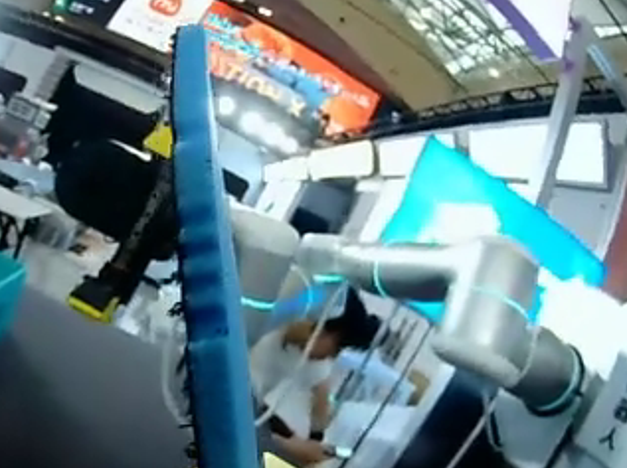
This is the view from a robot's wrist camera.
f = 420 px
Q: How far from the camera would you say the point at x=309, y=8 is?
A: Its depth is about 5561 millimetres.
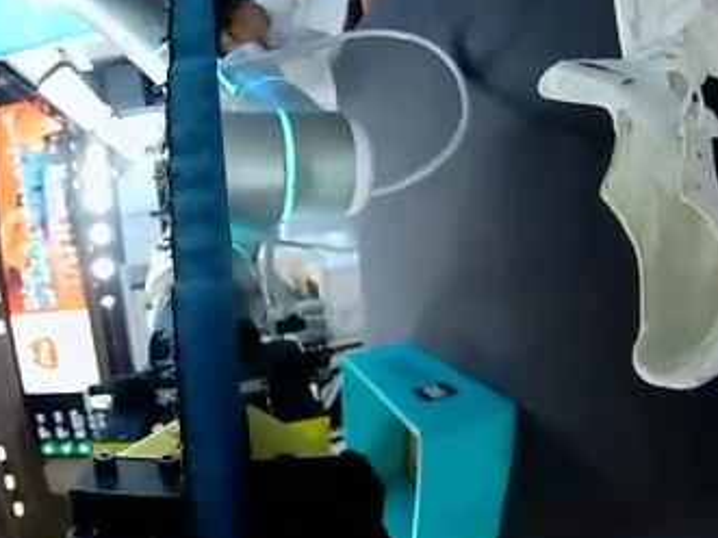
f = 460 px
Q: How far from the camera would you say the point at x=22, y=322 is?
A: Its depth is about 5454 millimetres.
